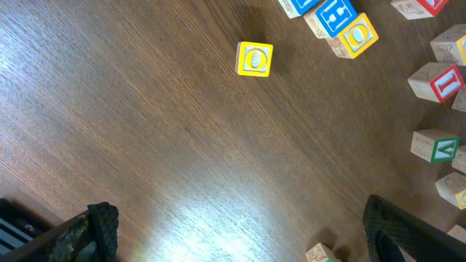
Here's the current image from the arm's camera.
Is the yellow cube near (x=253, y=52) at a distance of less than 4.1 inches from the tips of the gripper fingers?
no
